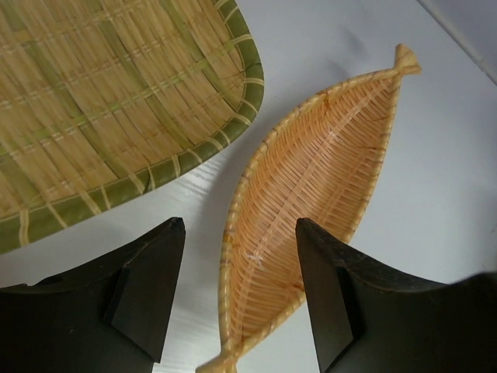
**How far is the woven plate seen at (x=314, y=169) in front of your fingers, counting only the gripper's forward direction (centimeters)?**
9.5 centimetres

**I'm aiming for the woven plate seen at (x=314, y=169): left or right from here?**
right

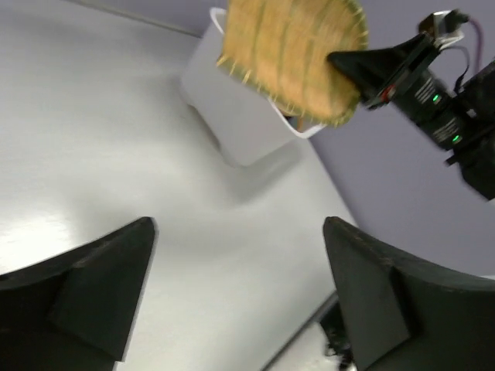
**How far is the woven plate seen at (x=279, y=42) in front of your fingers, counting only the gripper's forward direction (centimeters)?**
26.8 centimetres

**I'm aiming for the woven plate seen at (x=279, y=42): left or right from here?**
right

